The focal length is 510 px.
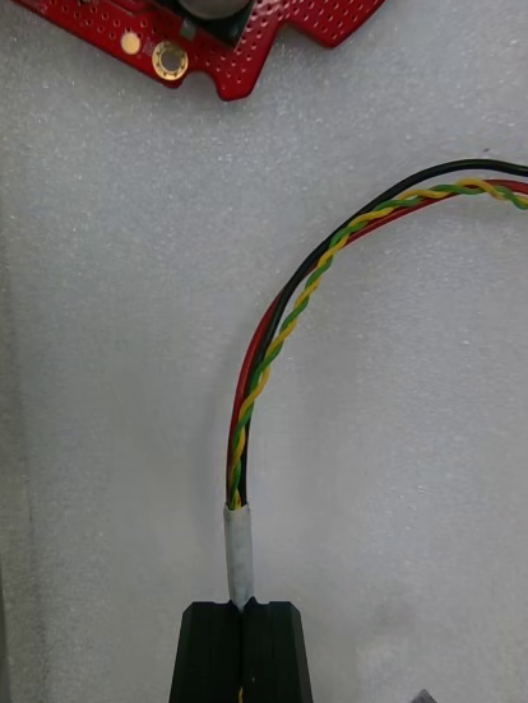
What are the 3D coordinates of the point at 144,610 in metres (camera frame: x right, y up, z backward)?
(-0.031, -0.068, -0.126)

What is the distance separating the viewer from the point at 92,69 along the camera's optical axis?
0.091 m

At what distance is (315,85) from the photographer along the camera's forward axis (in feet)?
0.312

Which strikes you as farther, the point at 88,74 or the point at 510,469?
the point at 510,469

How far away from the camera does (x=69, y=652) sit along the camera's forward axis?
0.129 m

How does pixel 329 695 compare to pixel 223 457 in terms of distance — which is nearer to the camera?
pixel 223 457

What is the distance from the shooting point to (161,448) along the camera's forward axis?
0.114 meters

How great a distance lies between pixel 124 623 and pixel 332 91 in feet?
0.438

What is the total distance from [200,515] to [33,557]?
43 mm

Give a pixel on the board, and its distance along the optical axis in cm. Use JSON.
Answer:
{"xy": [204, 4], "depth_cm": 7.7}

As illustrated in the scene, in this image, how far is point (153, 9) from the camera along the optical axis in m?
0.084

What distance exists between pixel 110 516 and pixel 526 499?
0.336 feet

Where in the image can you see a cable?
(241,544)

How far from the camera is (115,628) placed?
127mm

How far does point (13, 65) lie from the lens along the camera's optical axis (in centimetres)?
9.0

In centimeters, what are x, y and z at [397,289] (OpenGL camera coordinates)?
(2.8, 1.3, -10.8)

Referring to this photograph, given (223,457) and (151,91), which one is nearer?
(151,91)

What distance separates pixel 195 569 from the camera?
0.124 metres

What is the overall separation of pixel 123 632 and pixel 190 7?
0.458ft
